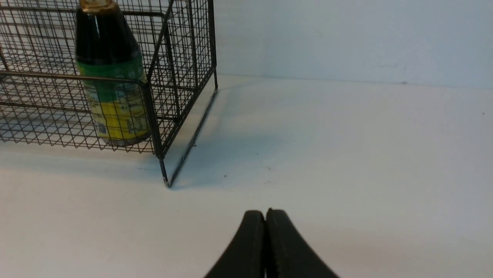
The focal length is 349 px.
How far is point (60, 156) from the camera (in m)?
0.417
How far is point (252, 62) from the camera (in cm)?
58.3
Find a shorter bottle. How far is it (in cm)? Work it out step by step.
Location: (113, 89)
Endpoints: (85, 76), (143, 66)
Span in pixels = √((143 − 85)² + (76 − 66)²) = 59 px
True span ≈ 5.2 cm
Depth = focal length × true span ÷ span in pixels = 349 × 5.2 ÷ 59 = 30.8 cm
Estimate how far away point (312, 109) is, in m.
0.504
